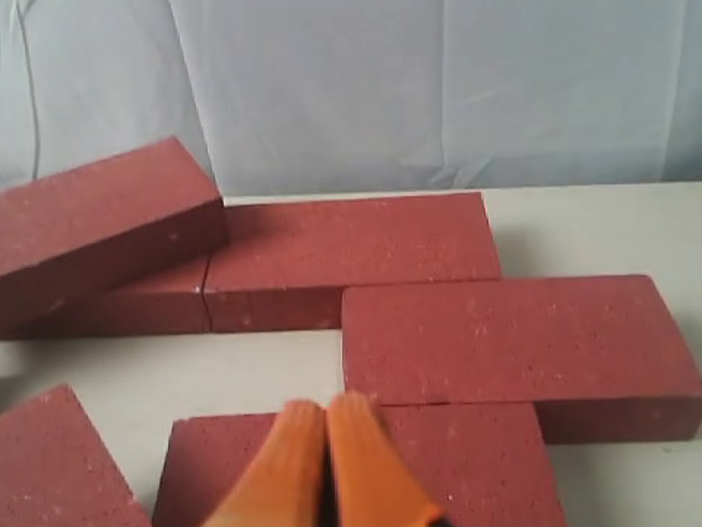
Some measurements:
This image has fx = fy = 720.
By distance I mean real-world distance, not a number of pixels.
the spot at pixel (635,454)–the spot at pixel (399,252) distance: 225 mm
the spot at pixel (399,252) observed depth: 588 mm
range delta the spot at pixel (515,193) minus the spot at pixel (243,511): 645 mm
the spot at pixel (635,454) vs the spot at pixel (506,198) closest: the spot at pixel (635,454)
estimated 3D distance, the spot at pixel (506,198) to the spot at pixel (253,120): 264 mm
range to the spot at pixel (253,120): 719 mm
